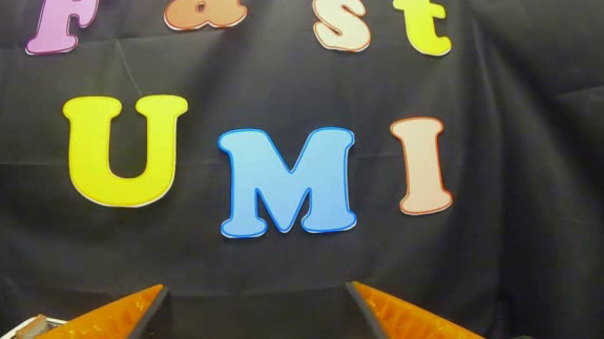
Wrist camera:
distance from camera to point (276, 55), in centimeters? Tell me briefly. 76.6 cm.
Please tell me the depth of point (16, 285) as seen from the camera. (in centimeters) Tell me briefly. Maybe 60.3 cm.
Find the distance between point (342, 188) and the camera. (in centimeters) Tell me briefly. Depth: 79.4 cm.
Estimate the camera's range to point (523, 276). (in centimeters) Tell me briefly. Somewhere near 76.3 cm.
